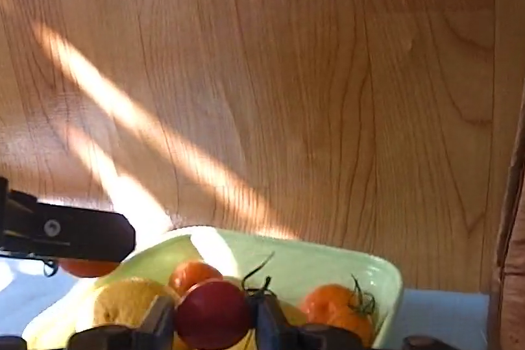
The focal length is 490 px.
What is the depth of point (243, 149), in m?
0.40
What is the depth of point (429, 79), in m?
0.31
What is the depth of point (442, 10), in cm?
27.5
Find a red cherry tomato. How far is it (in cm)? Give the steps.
Position in the image: (214, 314)
Edge pixels: (189, 290), (239, 340)
Apparent size = √((239 − 189)² + (340 − 290)²) = 71 px
Physical size ≈ 2.1 cm
Depth = focal length × physical size ÷ apparent size = 490 × 2.1 ÷ 71 = 14.5 cm
